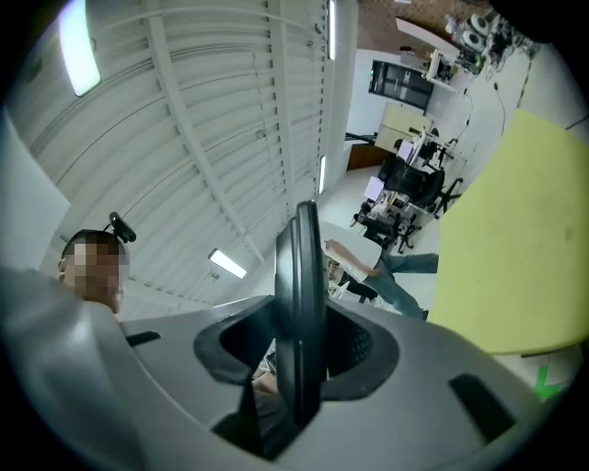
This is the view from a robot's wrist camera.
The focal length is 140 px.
Depth reading at point (412, 283)? [meters]
Roughly 1.3m.
Point (177, 272) or point (282, 207), farther from camera?
Point (282, 207).
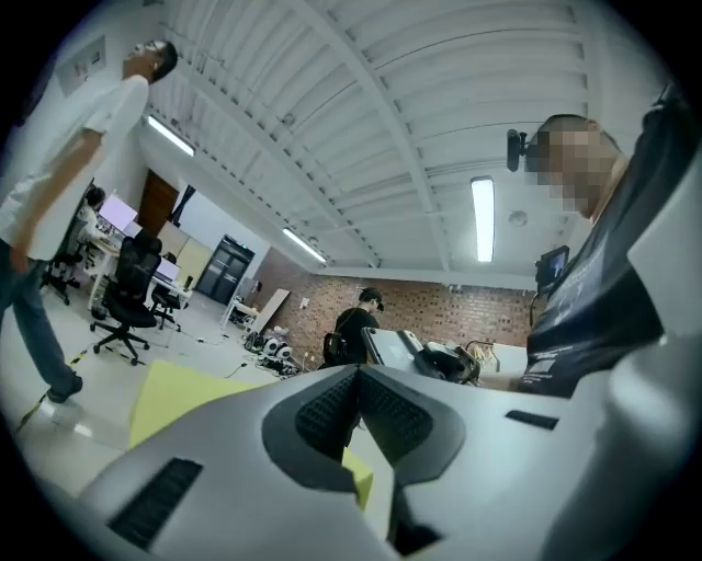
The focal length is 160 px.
Depth reading at point (269, 178)? [meters]
Roughly 2.0m.
Point (241, 274) or point (432, 267), farther from camera?
Point (241, 274).
